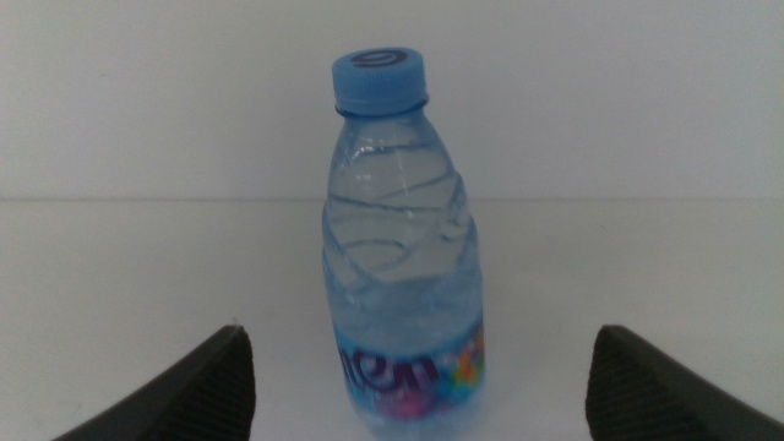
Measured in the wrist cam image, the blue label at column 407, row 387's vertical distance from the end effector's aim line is 68 millimetres down.
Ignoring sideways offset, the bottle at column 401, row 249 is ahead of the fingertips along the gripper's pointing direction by 87 millimetres.
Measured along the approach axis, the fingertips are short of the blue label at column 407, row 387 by 87 millimetres.
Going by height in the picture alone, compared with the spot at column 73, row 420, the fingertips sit higher.
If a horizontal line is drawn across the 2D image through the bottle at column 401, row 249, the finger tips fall below it.
